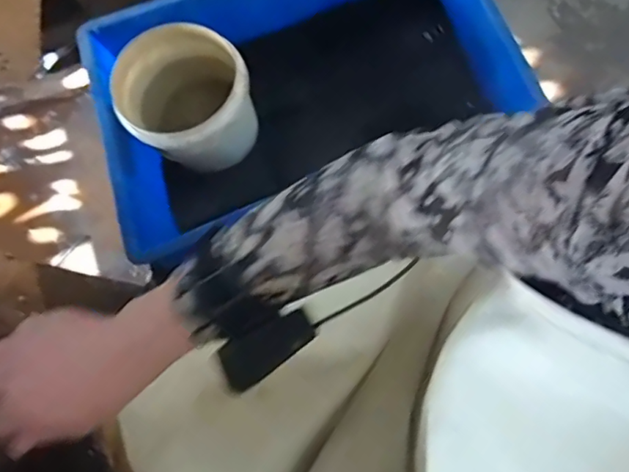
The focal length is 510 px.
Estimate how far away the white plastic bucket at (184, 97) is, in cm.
68.2
